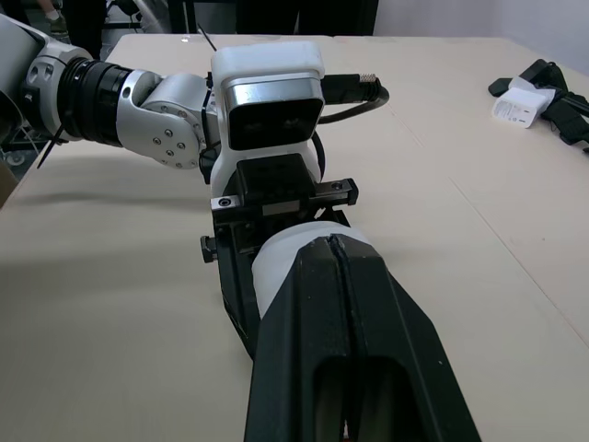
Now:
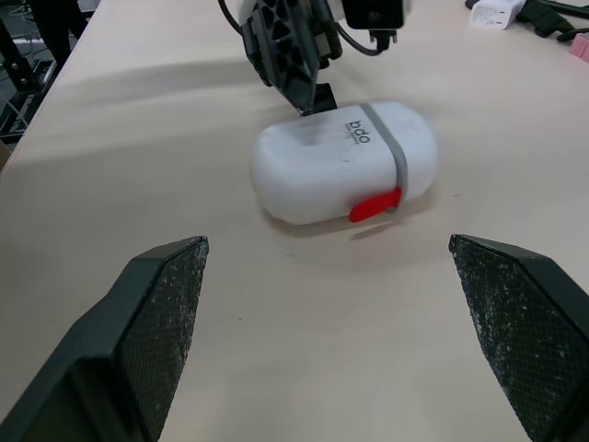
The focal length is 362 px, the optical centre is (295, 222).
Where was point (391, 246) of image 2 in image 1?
out of view
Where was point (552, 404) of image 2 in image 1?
on the gripper
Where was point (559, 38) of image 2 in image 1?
[585, 149]
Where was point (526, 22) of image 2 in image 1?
[552, 122]
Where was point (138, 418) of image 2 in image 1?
on the gripper
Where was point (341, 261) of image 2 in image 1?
out of view
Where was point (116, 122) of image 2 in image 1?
[92, 225]
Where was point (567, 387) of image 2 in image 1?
on the gripper
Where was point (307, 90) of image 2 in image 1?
moved
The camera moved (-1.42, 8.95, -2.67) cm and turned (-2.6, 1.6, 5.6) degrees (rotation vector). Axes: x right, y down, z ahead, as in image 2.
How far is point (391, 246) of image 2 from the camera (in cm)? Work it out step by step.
Same point in image 1: out of view, so can't triangulate
Depth ≈ 20.4 cm
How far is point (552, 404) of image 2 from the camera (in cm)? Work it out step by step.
Same point in image 1: it moves with the camera, so can't triangulate
Depth ≈ 6.3 cm
